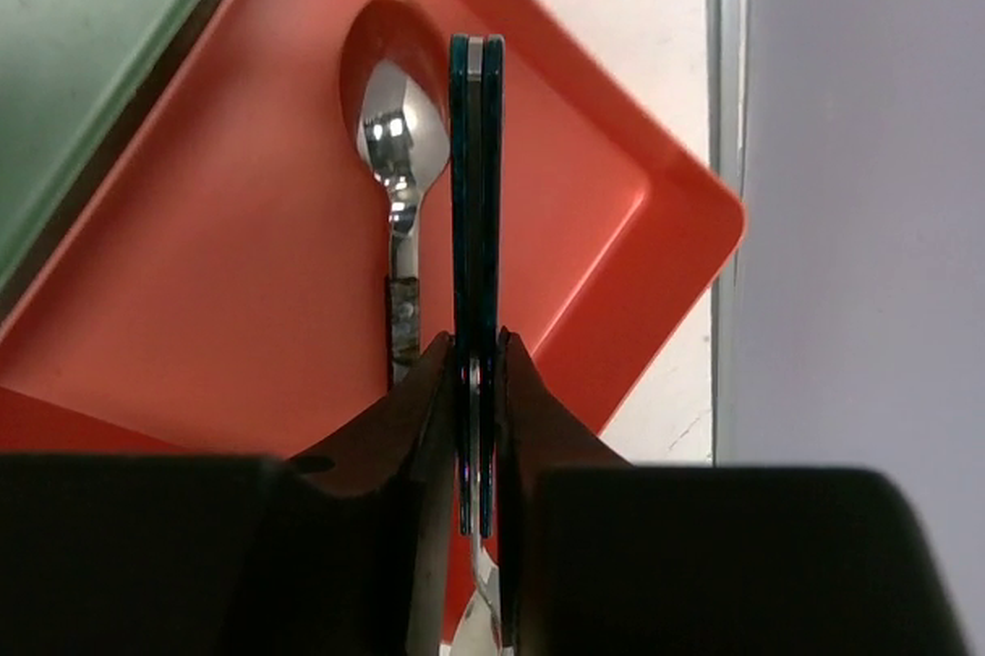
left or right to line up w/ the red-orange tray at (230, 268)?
left

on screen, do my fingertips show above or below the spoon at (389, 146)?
below

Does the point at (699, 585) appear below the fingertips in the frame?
yes

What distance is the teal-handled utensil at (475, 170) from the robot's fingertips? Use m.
~0.056 m

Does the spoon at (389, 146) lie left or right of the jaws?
left

